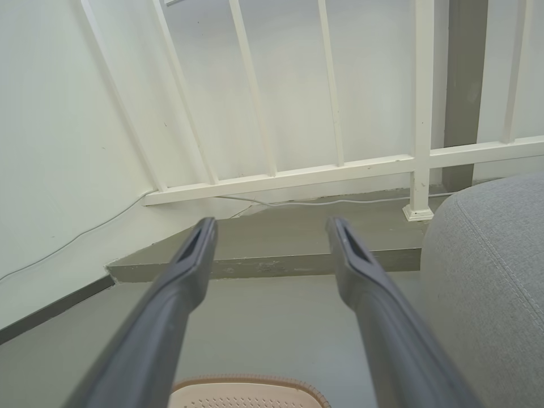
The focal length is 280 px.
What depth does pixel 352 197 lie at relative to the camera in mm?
961

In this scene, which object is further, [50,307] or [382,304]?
[50,307]

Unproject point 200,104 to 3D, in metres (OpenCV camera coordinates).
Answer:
(-0.248, -0.345, 0.950)

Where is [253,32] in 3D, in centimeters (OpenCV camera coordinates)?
(-5.6, -51.7, 82.3)

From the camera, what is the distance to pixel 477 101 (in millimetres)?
782

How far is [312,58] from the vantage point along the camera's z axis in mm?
836

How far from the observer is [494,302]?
0.276 meters

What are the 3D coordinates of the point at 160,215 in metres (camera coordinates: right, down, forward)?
(-0.396, 0.040, 0.969)

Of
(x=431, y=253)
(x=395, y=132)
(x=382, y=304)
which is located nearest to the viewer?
(x=382, y=304)

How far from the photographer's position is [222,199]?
1.070 metres

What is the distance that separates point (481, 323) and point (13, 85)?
104.2 cm

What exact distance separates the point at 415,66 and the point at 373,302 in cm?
70.7

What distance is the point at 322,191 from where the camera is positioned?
39.29 inches

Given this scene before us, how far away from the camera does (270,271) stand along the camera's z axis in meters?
0.794

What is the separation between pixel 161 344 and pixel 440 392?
0.190ft

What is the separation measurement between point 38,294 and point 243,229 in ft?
2.210

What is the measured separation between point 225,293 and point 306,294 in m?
0.233

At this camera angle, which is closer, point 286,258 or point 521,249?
point 521,249

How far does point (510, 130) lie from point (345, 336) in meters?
0.602

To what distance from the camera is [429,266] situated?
444 millimetres

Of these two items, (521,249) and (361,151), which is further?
(361,151)

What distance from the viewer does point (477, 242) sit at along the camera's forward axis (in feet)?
1.090

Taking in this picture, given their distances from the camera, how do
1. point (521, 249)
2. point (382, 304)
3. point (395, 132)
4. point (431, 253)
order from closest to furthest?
point (382, 304), point (521, 249), point (431, 253), point (395, 132)
